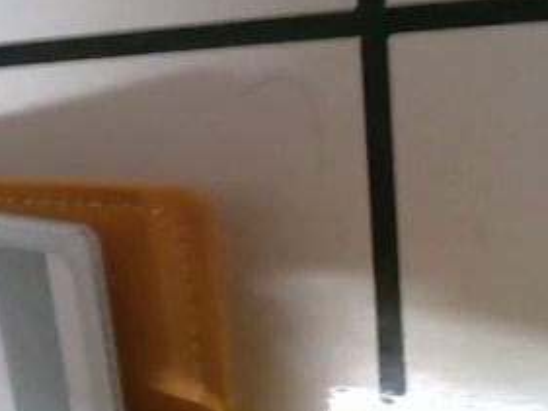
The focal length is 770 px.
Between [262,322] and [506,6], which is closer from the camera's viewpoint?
[506,6]

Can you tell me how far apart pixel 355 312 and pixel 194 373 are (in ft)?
0.085

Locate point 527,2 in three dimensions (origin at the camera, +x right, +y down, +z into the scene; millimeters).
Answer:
(32, -26, 101)

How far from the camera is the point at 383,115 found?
0.109 metres

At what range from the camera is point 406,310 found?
0.116 meters

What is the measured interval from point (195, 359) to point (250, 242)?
1.9 centimetres

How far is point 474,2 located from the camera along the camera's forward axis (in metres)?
0.102

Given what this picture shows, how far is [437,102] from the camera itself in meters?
0.107

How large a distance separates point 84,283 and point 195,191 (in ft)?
0.088

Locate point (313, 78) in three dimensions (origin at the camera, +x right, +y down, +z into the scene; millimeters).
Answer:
(5, -18, 110)

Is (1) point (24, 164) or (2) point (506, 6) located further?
(1) point (24, 164)

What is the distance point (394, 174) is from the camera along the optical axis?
0.111m

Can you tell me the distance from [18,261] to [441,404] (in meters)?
0.066

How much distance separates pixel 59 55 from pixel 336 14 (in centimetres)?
4.4

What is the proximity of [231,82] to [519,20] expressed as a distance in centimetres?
4.0

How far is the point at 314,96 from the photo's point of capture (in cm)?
11.0

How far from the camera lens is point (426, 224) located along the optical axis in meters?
0.112

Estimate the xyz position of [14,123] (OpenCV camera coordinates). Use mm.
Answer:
(-42, -13, 123)

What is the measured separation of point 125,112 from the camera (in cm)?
11.8

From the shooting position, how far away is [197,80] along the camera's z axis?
0.373 ft
